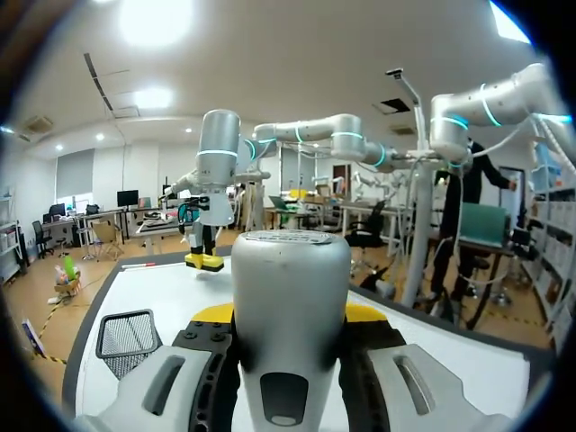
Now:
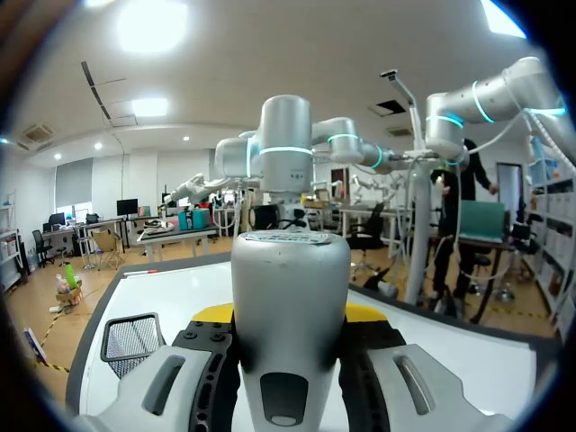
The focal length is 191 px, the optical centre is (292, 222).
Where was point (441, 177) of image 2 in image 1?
[445, 178]
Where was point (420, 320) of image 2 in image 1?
[418, 324]
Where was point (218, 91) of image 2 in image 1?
[221, 84]
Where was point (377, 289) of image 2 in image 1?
[375, 288]
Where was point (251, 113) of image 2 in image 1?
[253, 108]
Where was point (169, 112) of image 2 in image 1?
[171, 104]
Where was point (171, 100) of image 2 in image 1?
[173, 92]
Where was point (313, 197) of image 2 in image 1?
[314, 192]
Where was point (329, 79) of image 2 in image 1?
[334, 75]
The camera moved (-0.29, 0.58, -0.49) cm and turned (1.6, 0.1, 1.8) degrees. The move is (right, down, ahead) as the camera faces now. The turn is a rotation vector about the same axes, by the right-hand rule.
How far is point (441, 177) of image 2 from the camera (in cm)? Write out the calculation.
In image 1: (445, 178)
Lens distortion: too large to triangulate
Depth by eye ≈ 75.4 cm
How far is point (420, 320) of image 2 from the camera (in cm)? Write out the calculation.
In image 1: (418, 324)
Lens distortion: too large to triangulate
Depth by eye ≈ 26.9 cm
